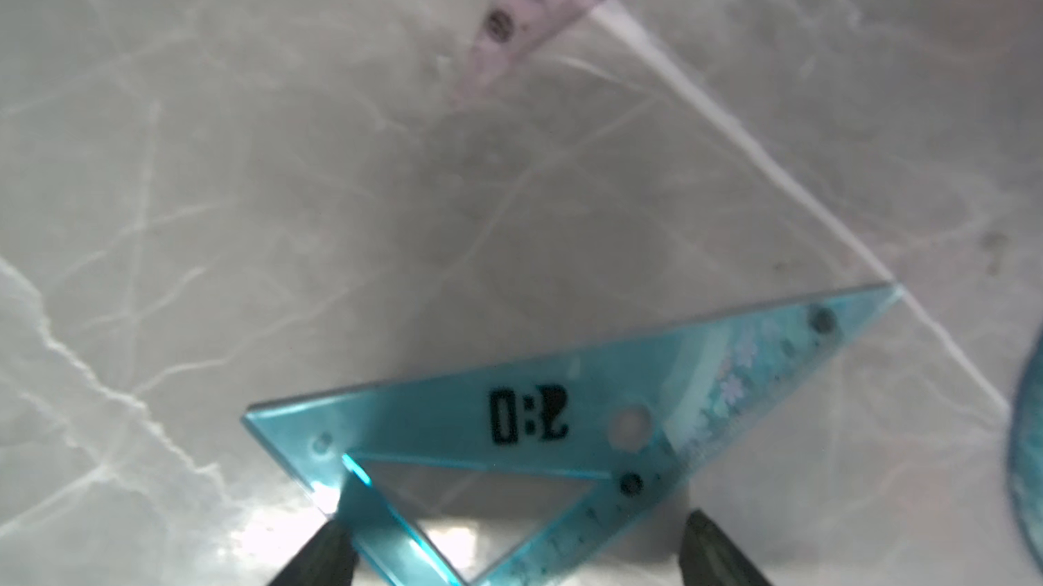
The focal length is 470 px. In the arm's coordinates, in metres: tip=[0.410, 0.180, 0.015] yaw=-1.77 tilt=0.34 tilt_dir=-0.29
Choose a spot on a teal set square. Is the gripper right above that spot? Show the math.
Teal set square: pixel (541, 430)
Where the gripper would land: (508, 539)
Gap right in the image ≈ 0.007 m
Gap up in the image ≈ 0.023 m
Image right, in the arm's axes = (cos(yaw), sin(yaw)) = (cos(-1.77), sin(-1.77)) = (-0.198, -0.980)
Image up, in the arm's axes = (-sin(yaw), cos(yaw)) = (0.980, -0.198)
Move = gap right * image right + gap up * image up = 0.007 * (-0.198, -0.980) + 0.023 * (0.980, -0.198) = (0.021, -0.011) m
Target = tip + move = (0.410, 0.180) + (0.021, -0.011) = (0.431, 0.169) m
Distance to move = sqrt(0.021^2 + (-0.011)^2) = 0.024 m
Lined up (within 0.02 m)? 0.024 >= 0.02, so no
